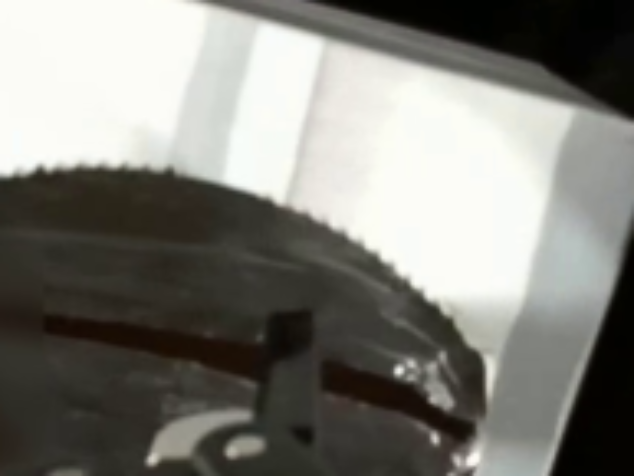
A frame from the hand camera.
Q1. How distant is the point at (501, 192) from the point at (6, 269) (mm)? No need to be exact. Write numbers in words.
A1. Seventy-four millimetres

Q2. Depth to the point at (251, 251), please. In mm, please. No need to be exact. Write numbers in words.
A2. One hundred sixty-four millimetres

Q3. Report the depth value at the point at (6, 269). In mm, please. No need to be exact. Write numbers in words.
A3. One hundred sixty-seven millimetres

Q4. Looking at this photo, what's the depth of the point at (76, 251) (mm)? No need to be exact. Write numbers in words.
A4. One hundred sixty-six millimetres

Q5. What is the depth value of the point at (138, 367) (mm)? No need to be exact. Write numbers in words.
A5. One hundred sixty-nine millimetres

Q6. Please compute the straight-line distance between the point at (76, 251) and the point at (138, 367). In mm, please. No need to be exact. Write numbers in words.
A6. Twenty millimetres

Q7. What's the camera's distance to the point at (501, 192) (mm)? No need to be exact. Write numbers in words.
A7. One hundred sixty millimetres

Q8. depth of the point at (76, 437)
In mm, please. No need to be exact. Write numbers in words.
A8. One hundred seventy-two millimetres

